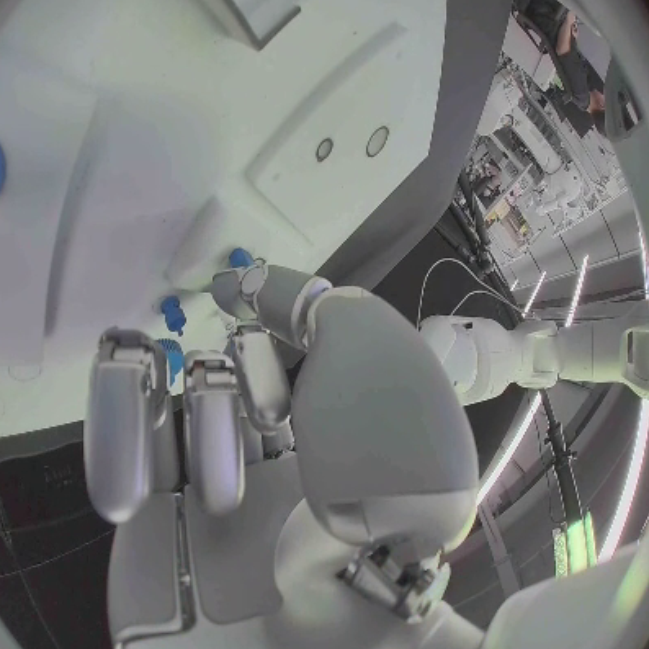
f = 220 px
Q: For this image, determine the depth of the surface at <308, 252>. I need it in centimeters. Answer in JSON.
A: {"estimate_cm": 20.0}
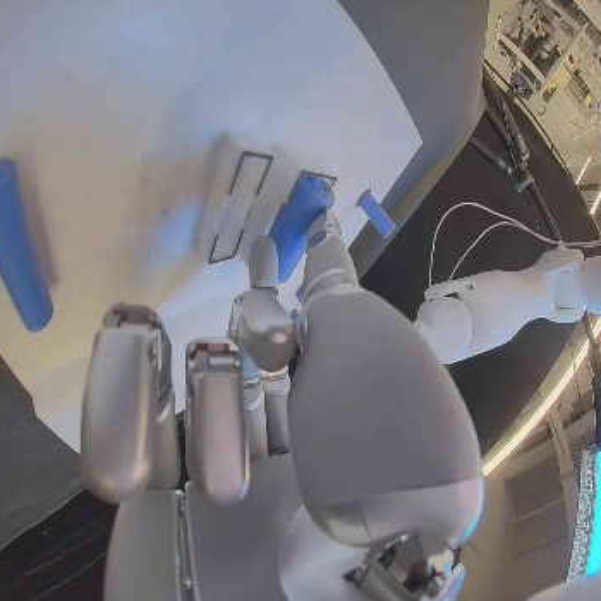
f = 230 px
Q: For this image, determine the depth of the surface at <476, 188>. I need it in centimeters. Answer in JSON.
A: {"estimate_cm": 53.6}
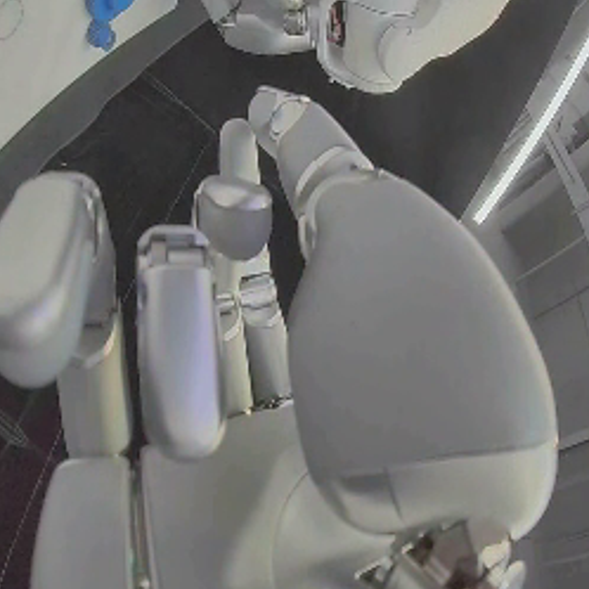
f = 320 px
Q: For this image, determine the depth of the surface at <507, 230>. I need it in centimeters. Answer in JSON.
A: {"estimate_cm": 270.9}
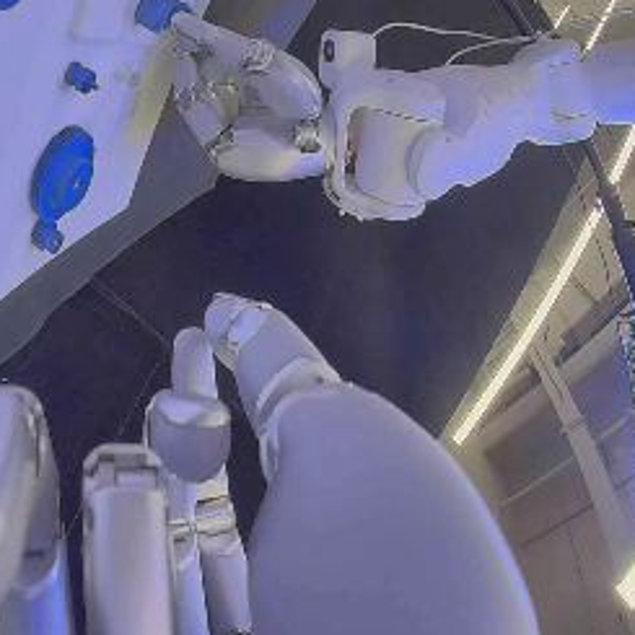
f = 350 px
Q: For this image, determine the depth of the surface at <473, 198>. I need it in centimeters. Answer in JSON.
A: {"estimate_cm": 119.5}
